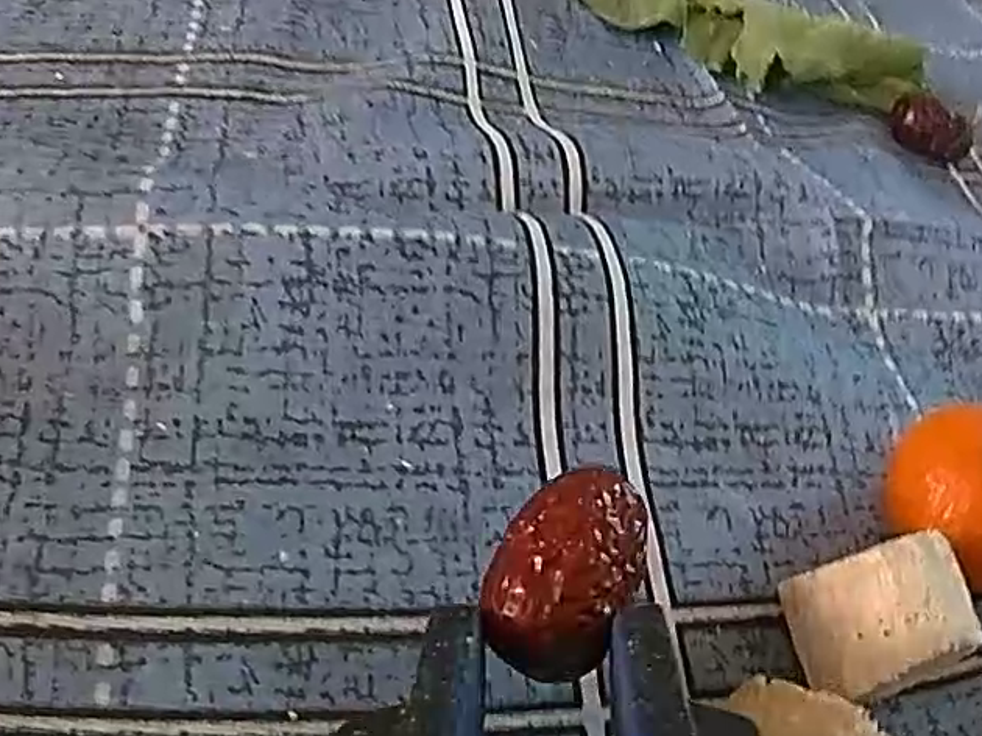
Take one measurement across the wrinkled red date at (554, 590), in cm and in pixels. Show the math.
True size ≈ 3.1 cm
Opposite edges: (512, 668), (619, 474)
Size in pixels = √((619 − 512)² + (668 − 474)²) = 222 px
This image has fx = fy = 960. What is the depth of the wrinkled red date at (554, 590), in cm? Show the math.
Depth = focal length × true size / size in pixels = 960 × 3.1 / 222 = 13.4 cm
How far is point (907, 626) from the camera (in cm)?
13.1
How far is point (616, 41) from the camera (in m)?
0.268
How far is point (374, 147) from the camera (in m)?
0.193
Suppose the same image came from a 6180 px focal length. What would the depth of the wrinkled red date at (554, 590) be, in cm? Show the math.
Depth = focal length × true size / size in pixels = 6180 × 3.1 / 222 = 86.3 cm
